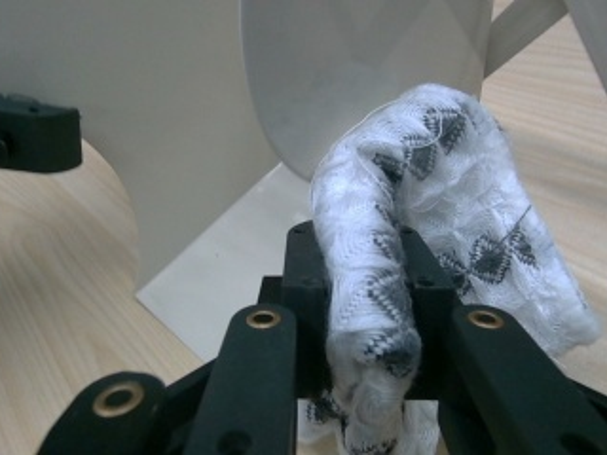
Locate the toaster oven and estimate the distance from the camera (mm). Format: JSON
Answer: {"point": null, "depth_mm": null}
Give the pixel coordinates of the white knitted sock. Format: JSON
Answer: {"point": [442, 181]}
